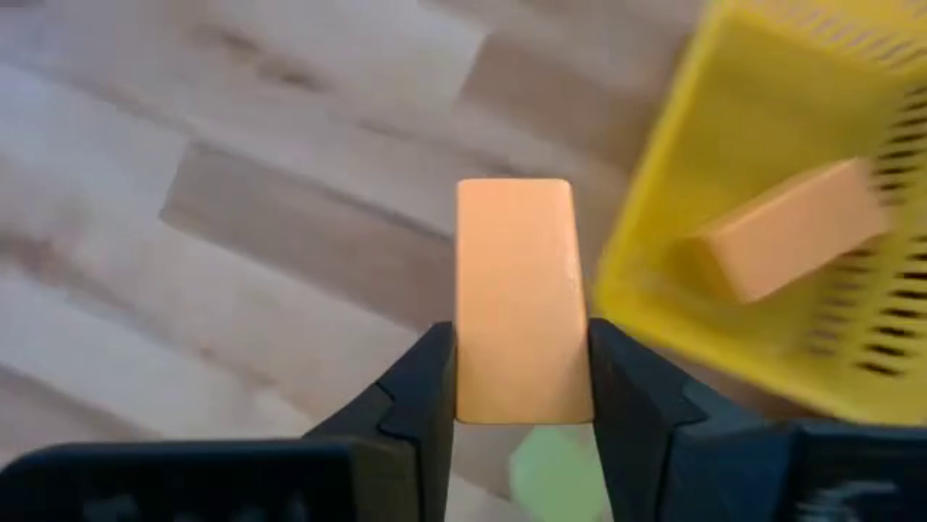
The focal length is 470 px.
(1) Please work out how wide the orange block at pixel (514, 276) is. (in cm) Answer in a sentence.
Solution: The orange block at pixel (514, 276) is approximately 2.7 cm in width.
(2) What size is the orange block at pixel (514, 276) along its longest edge? (in cm) Answer in a sentence.
Solution: At full length, the orange block at pixel (514, 276) measures close to 5.2 cm.
(3) Which of these is closer to the viewer: the orange block at pixel (514, 276) or the yellow bin at pixel (753, 102)? Answer in a sentence.
Solution: In this photo, of the orange block at pixel (514, 276) and the yellow bin at pixel (753, 102), the one closer to the camera is the orange block.
